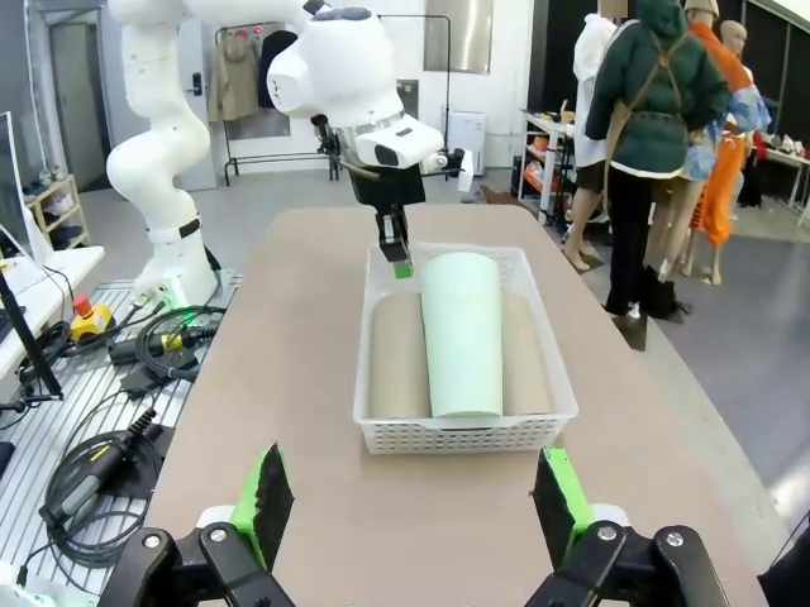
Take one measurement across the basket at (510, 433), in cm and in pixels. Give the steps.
Actual size ≈ 21.3 cm
Opposite edges: (360, 349), (558, 349)
Size in the image = 558 - 360 = 198 px
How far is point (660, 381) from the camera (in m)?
1.736
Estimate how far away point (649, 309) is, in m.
2.119
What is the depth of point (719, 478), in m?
1.302
